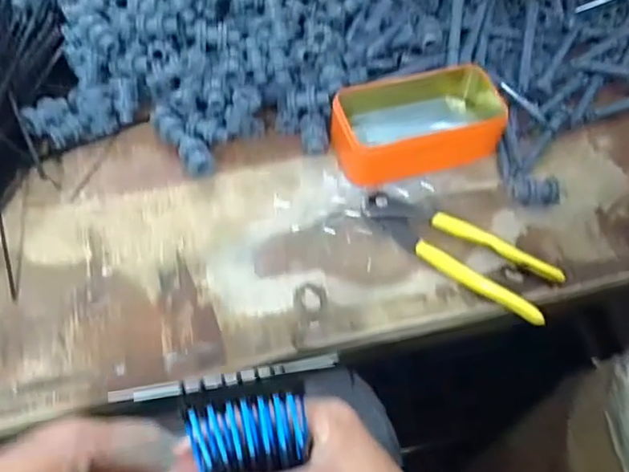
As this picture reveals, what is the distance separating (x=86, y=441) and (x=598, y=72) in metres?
0.54

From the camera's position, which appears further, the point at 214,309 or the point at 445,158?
the point at 445,158

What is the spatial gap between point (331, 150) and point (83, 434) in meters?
0.31

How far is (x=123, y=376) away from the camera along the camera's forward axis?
15.96 inches

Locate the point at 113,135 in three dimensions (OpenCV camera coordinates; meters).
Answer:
(-0.182, -0.091, 0.516)

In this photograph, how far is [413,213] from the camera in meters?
0.47

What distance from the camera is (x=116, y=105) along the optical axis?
0.51 metres

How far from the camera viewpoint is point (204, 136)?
504 millimetres

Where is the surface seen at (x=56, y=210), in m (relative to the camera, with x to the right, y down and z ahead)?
(-0.215, -0.021, 0.475)

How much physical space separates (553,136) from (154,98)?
0.37m

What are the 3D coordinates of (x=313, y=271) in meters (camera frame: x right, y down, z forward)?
(-0.001, 0.029, 0.454)

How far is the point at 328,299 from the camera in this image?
44.2 cm

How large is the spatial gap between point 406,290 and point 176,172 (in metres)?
0.22

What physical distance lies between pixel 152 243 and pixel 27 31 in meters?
0.23

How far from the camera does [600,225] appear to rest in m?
0.48

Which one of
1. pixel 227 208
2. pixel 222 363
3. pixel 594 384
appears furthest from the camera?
pixel 594 384

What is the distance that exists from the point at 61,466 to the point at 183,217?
0.23 meters

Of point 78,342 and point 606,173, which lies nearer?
point 78,342

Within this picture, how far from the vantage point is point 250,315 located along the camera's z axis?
0.43 metres

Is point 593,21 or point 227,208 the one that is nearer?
point 227,208

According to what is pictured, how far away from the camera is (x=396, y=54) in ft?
1.83

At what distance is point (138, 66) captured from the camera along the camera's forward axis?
51.0 cm

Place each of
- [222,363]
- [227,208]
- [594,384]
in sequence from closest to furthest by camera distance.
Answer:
[222,363]
[227,208]
[594,384]
